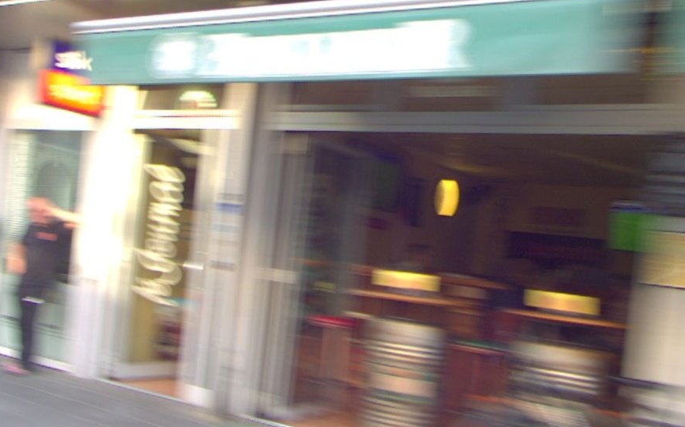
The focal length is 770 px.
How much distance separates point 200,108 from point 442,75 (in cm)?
365

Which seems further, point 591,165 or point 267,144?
point 591,165

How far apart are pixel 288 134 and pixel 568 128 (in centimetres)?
220

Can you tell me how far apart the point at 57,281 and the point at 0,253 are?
92 centimetres

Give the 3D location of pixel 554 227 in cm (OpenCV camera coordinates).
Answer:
(377, 26, 1381)

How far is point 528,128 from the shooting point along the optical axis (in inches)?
197

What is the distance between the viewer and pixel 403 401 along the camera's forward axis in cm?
543

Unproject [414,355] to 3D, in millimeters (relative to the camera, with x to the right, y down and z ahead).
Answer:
(510, 984, 5463)

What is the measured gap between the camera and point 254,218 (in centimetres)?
605

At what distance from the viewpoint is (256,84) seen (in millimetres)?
3910

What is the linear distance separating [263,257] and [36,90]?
3125 millimetres

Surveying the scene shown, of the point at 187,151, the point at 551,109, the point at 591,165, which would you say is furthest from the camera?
the point at 591,165

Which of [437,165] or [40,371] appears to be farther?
[437,165]

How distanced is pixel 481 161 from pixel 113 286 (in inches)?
259

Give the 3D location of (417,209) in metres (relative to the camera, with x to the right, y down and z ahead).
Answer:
(1.18, -0.05, 12.36)

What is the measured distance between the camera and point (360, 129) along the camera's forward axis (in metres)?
5.66

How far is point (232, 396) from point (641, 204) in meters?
9.06

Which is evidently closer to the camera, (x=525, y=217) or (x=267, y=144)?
(x=267, y=144)

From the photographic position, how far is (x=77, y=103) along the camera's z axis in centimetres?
673

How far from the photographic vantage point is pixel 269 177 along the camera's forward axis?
6058 mm

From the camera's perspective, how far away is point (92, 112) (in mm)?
6870

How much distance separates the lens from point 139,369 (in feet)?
23.3

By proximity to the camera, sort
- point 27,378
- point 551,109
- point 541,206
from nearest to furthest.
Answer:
point 551,109
point 27,378
point 541,206
